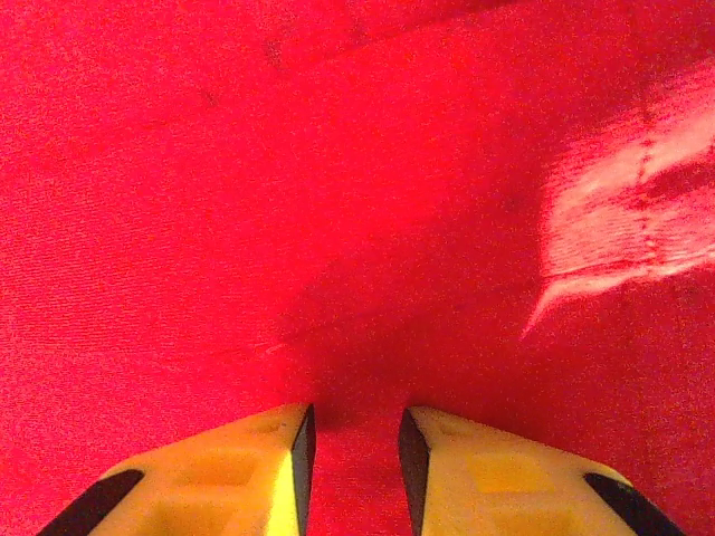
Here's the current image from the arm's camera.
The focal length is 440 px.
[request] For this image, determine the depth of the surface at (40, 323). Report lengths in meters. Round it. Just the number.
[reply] 0.10
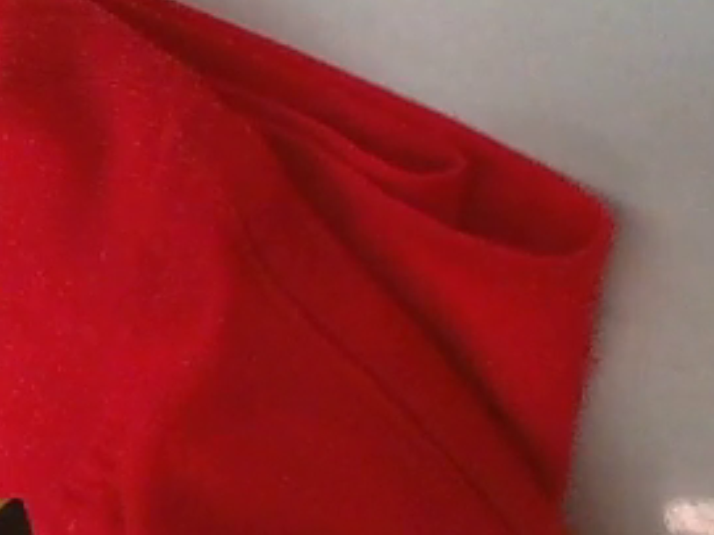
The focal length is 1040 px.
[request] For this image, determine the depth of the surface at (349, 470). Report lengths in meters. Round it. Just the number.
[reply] 0.11
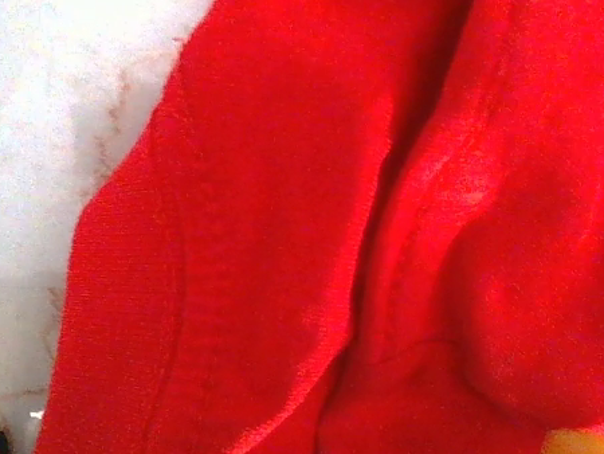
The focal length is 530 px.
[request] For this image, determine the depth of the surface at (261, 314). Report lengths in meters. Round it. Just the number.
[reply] 0.07
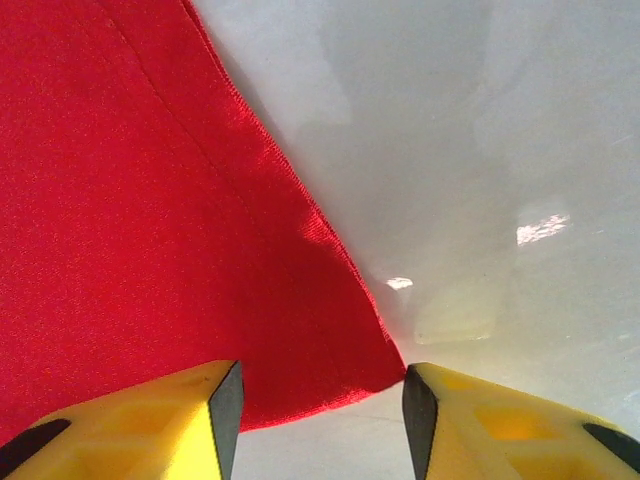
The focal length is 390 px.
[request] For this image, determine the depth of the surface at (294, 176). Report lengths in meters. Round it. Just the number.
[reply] 0.08
